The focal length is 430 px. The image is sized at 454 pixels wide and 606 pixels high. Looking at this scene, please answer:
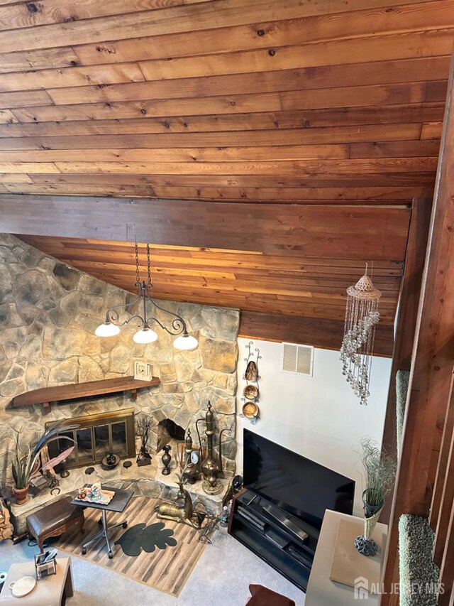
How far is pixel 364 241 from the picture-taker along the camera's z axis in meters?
2.43

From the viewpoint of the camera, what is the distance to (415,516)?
1569mm

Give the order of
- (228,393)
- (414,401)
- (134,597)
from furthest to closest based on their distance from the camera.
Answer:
(228,393), (134,597), (414,401)

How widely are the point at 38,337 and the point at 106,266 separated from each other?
3.72ft

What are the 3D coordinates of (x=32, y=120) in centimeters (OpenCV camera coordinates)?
(-112, -105, 249)

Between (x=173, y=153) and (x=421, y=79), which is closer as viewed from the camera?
(x=421, y=79)

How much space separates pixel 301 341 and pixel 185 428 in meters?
1.91

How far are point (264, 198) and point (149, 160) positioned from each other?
0.72m

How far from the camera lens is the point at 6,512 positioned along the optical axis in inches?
173

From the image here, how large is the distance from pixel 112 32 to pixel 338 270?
2068 mm

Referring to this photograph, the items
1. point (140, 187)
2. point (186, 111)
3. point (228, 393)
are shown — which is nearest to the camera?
point (186, 111)

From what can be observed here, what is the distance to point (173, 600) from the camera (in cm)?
383

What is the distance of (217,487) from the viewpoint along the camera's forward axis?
4859 mm

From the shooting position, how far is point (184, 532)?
4.66m

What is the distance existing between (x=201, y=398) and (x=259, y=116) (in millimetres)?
3704

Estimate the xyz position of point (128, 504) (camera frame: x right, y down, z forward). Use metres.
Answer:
(-1.14, 2.35, 5.03)

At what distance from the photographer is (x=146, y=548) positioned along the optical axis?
4414 millimetres

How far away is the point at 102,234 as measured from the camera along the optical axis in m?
3.11

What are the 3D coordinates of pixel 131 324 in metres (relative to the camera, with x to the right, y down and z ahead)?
(-1.14, 0.25, 5.14)

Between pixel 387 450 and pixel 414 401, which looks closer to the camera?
pixel 414 401

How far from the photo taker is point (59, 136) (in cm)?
255

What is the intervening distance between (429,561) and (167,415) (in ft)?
13.8
